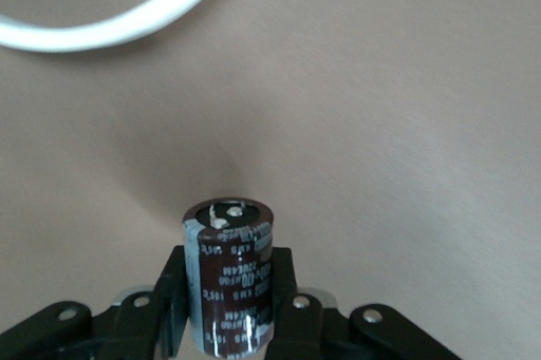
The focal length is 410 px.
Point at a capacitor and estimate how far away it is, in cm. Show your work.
Pixel: (228, 230)
Endpoints: (228, 199), (228, 359)
Size in the image = 359 - 199 = 160 px
Actual size ≈ 5.4 cm
Distance from the camera = focal length · actual size / size in the image = 410 · 5.4 / 160 = 13.8 cm
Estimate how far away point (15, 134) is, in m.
0.181
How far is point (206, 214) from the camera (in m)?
0.145
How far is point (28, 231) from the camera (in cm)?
19.2
